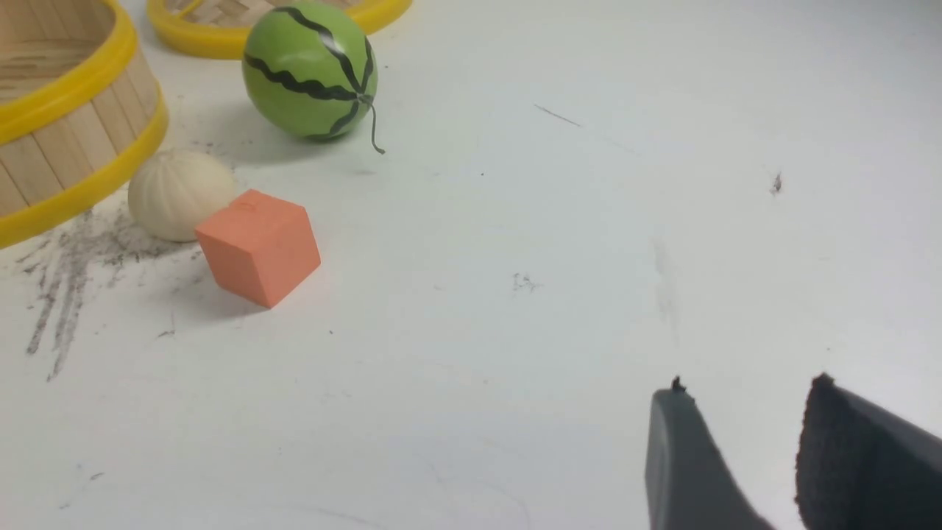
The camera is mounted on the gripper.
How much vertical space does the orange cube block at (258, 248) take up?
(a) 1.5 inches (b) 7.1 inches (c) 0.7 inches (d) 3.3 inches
(a) 1.5 inches
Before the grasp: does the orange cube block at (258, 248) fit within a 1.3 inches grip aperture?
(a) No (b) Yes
(a) No
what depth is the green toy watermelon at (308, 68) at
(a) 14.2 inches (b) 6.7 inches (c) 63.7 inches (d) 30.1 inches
(a) 14.2 inches
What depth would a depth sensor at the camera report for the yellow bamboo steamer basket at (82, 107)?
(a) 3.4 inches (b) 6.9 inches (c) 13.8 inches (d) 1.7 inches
(c) 13.8 inches
